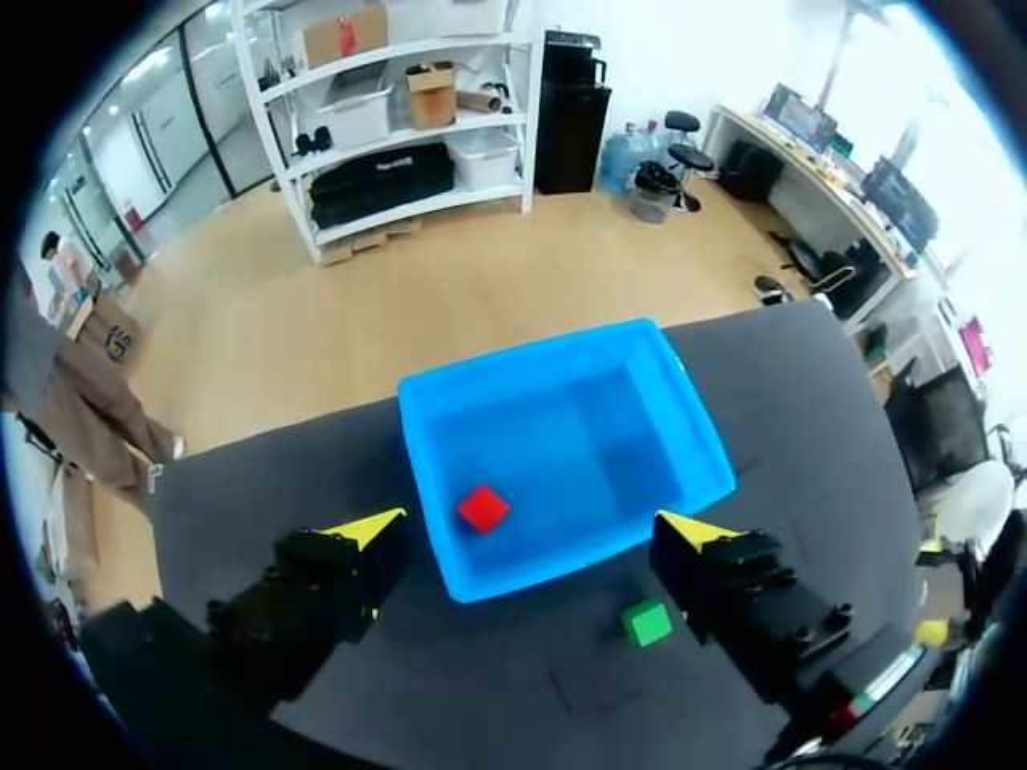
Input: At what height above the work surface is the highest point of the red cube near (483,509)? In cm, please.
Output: 3.7
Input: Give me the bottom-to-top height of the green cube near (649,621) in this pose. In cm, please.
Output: 2.9
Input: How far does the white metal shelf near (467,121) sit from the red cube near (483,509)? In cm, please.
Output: 143.2
